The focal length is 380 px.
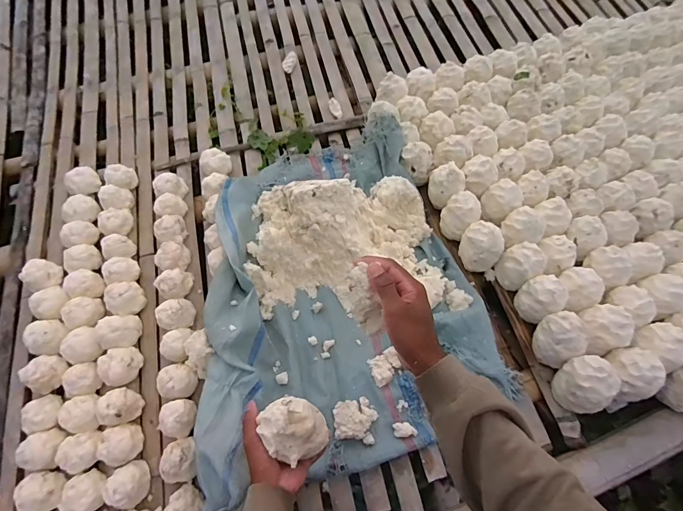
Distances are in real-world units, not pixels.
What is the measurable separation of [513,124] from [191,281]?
34.99 inches

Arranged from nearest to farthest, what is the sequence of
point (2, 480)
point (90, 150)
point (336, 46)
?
point (2, 480)
point (90, 150)
point (336, 46)

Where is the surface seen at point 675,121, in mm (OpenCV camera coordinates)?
(917, -368, 1051)

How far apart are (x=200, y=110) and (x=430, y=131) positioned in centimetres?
67.2

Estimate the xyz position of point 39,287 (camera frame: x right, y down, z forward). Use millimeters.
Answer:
(-647, 68, 820)

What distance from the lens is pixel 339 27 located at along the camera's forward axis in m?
1.308

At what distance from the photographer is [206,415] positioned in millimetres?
660

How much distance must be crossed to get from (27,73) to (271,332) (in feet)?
3.765

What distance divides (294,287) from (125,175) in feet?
1.740

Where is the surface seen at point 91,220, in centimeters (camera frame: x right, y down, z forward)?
(-61.1, -8.5, 93.5)

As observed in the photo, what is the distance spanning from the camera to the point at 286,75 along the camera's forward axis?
3.930ft

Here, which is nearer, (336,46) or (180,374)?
(180,374)

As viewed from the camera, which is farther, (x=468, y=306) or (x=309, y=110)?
(x=309, y=110)

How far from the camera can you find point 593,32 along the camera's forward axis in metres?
1.223

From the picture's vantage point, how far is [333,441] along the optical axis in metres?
0.709

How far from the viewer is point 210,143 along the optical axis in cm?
106.9

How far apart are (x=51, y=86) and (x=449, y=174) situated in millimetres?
1205

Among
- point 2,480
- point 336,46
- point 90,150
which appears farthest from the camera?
point 336,46

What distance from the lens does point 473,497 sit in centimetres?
39.2

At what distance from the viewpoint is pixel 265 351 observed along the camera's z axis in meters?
0.783

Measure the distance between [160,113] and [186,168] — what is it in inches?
9.09

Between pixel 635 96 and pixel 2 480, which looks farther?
pixel 635 96

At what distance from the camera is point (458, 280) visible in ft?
2.875
